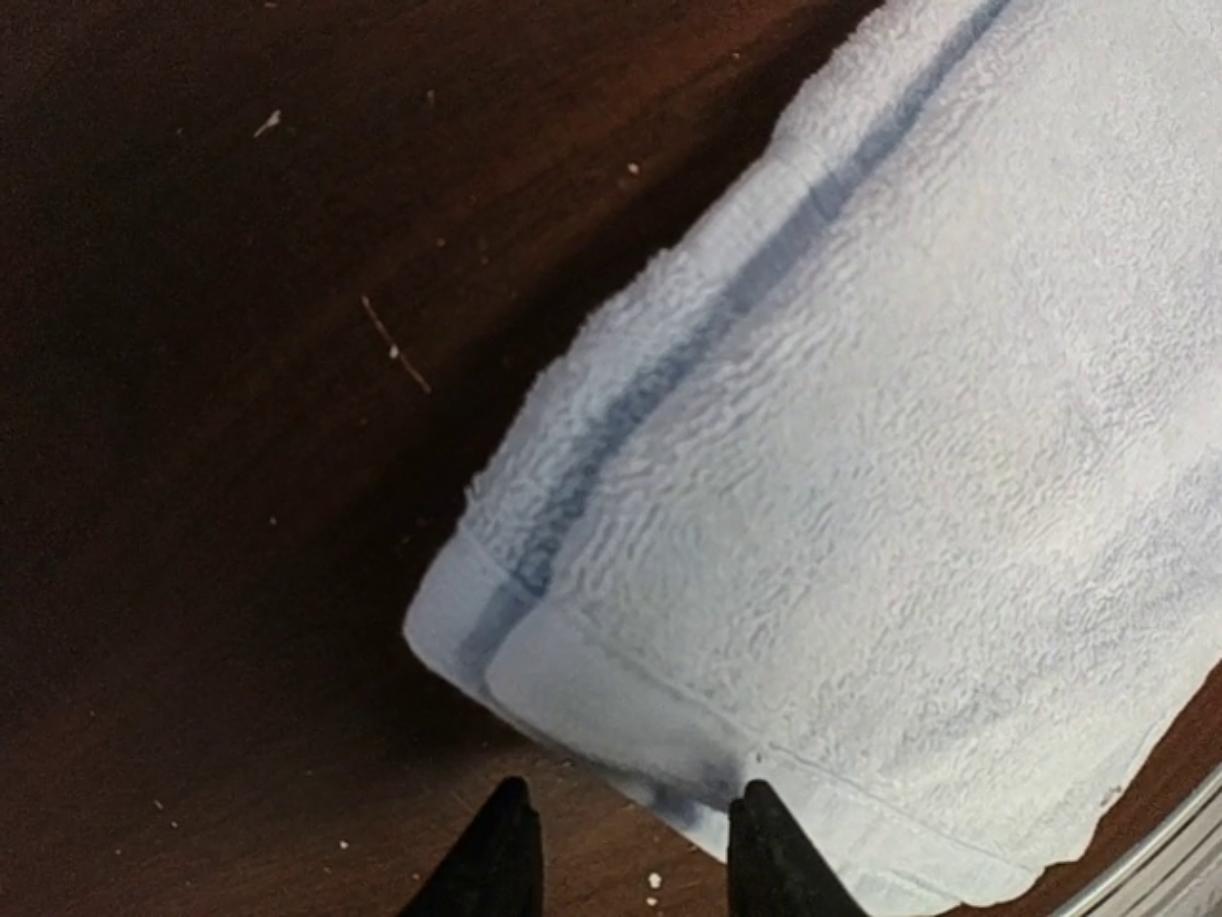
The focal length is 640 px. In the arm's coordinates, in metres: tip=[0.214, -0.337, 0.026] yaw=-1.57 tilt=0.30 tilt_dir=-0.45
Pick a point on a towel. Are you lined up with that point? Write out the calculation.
Towel: at (846, 524)
Where the gripper would land: (627, 780)
Offset right in the picture ≈ 0.036 m
Offset up in the picture ≈ 0.044 m
Picture right, in the arm's axes = (cos(yaw), sin(yaw)) = (cos(-1.57), sin(-1.57)) = (0.001, -1.000)
Picture up, in the arm's axes = (-sin(yaw), cos(yaw)) = (1.000, 0.001)
Move = offset right × picture right + offset up × picture up = 0.036 × (0.001, -1.000) + 0.044 × (1.000, 0.001) = (0.044, -0.036) m
New position = tip + move = (0.214, -0.337) + (0.044, -0.036) = (0.258, -0.373) m
Length of the move = √(0.044² + (-0.036)²) = 0.057 m
Lined up (within 0.02 m)? 0.057 ≥ 0.02, so no
